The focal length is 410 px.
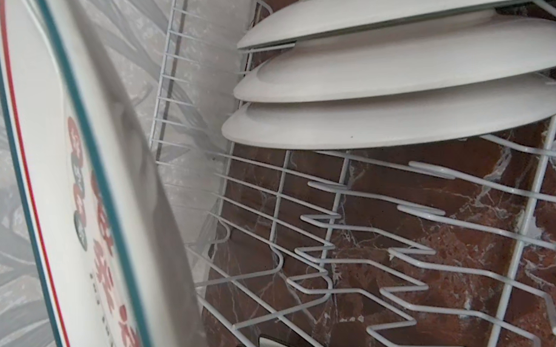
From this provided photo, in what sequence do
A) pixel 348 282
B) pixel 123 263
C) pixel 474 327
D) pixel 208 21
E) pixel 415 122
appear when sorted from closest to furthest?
pixel 123 263, pixel 415 122, pixel 474 327, pixel 348 282, pixel 208 21

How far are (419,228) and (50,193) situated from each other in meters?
0.28

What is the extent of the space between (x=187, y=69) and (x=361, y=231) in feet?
1.07

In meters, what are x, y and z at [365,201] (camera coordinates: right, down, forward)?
(0.077, 0.026, 0.391)

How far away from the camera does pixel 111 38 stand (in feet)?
1.65

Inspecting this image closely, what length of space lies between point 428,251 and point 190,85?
37.8cm

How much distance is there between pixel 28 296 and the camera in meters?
0.47

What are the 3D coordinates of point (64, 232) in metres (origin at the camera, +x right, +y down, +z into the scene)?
(-0.095, 0.025, 0.168)

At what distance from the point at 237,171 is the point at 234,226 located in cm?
7.1

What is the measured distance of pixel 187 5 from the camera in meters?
0.56

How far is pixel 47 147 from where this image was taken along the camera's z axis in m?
0.15

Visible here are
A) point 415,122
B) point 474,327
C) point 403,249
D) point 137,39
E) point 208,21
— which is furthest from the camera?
point 208,21

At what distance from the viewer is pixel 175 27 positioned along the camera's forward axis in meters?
0.55

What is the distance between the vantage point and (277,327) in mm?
455

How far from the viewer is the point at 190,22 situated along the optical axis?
0.56 meters

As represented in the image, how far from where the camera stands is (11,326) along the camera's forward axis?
458mm

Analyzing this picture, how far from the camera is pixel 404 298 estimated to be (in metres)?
0.35

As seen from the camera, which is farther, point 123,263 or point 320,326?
point 320,326

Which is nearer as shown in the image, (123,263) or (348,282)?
(123,263)

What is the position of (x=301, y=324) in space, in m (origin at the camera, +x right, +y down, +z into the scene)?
(0.022, 0.149, 0.428)

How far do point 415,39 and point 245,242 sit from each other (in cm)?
36.6

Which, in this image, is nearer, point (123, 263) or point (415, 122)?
point (123, 263)

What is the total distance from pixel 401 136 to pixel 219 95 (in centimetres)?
44.5
